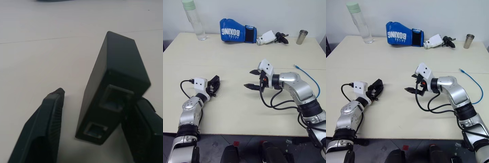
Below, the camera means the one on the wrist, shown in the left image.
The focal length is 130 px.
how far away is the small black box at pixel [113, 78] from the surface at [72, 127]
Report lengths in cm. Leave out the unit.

5

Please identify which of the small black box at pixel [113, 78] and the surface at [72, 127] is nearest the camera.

small black box at pixel [113, 78]

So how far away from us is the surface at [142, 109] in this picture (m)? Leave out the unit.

0.07

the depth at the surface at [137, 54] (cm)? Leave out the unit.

8

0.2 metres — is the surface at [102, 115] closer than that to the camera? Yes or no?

yes

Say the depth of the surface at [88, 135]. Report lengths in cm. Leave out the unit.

8

